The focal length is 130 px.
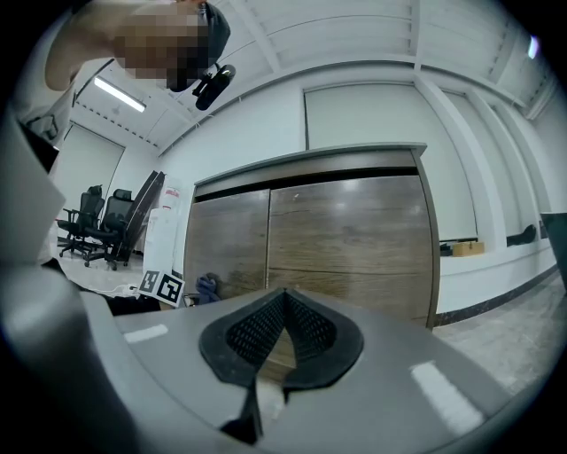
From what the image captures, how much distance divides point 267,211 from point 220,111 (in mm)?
2598

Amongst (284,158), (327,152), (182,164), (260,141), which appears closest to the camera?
(327,152)

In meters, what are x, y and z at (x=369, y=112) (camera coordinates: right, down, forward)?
(0.834, -1.126, 0.992)

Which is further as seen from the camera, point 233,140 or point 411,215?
point 233,140

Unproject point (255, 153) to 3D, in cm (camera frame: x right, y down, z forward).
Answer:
(-30.6, -65.5, 116.7)

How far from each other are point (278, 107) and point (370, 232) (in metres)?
1.67

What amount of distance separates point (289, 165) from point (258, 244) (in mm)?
225

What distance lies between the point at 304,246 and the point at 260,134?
136.8 cm

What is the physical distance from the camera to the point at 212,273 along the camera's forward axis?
374 millimetres

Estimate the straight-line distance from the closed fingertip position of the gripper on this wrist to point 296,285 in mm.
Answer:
189

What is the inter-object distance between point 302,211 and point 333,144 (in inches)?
43.11

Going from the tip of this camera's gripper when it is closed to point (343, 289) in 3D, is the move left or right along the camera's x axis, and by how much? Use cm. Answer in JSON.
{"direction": "right", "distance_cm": 11.7}

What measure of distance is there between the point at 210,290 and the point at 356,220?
43.6 cm

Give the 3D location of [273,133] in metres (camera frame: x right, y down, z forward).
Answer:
(-0.141, -0.868, 1.151)

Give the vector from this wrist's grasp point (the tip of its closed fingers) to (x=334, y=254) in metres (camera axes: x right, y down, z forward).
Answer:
(0.102, 0.010, 0.152)

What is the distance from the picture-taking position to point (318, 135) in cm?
114.0

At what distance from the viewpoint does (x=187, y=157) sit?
1766 mm

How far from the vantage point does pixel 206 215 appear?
432mm

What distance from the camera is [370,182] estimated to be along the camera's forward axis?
0.845 ft

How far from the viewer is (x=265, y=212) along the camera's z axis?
1.125ft

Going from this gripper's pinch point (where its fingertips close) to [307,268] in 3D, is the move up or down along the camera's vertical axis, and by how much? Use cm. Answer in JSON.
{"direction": "down", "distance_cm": 4.4}

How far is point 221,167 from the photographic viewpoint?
4.322 ft

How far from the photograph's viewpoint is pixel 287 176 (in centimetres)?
33.7

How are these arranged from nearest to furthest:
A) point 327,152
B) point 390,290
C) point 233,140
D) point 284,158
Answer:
point 390,290
point 327,152
point 284,158
point 233,140

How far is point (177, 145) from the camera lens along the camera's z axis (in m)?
2.16

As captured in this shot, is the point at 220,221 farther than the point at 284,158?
Yes

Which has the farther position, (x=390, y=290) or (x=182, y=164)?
(x=182, y=164)
